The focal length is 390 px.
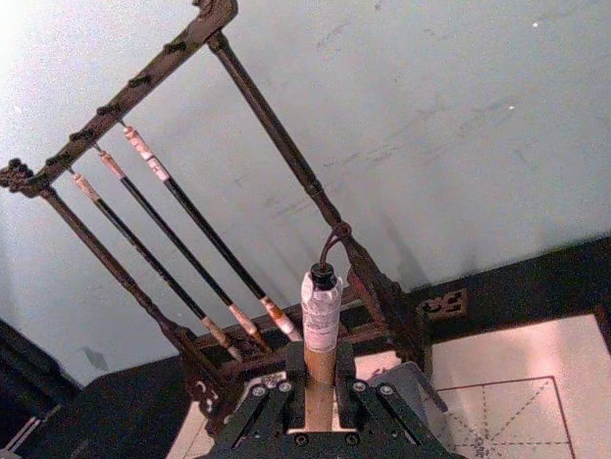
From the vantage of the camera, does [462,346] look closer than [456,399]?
No

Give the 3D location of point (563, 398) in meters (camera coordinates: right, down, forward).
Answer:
(0.180, 0.118, 0.268)

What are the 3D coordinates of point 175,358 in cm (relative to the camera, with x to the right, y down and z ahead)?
(-23.8, 23.6, 69.9)

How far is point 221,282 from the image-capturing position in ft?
1.835

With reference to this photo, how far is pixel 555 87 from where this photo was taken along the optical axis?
12.30 inches

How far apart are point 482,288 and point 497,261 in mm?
39

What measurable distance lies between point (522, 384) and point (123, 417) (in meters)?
0.615

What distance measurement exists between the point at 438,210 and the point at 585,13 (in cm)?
19.4

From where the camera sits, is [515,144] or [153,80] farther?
[515,144]

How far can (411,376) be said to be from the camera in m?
0.279

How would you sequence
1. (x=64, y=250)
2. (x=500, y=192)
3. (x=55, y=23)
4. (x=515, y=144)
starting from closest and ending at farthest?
(x=515, y=144) < (x=500, y=192) < (x=55, y=23) < (x=64, y=250)

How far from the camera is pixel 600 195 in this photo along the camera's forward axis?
0.349 meters

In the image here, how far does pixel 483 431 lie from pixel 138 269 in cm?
51.1

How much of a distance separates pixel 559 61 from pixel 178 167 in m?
0.394

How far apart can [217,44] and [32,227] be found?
54.3 centimetres

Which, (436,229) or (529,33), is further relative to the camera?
(436,229)

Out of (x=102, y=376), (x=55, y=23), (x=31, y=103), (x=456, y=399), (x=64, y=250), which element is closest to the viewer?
(x=456, y=399)

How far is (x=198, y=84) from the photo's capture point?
39.9cm

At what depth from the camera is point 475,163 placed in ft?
1.194

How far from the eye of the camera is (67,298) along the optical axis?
2.337 feet

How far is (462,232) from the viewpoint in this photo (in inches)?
16.10

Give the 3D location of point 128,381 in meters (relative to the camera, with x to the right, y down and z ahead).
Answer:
(-0.345, 0.297, 0.747)

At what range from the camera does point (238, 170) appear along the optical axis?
445 mm
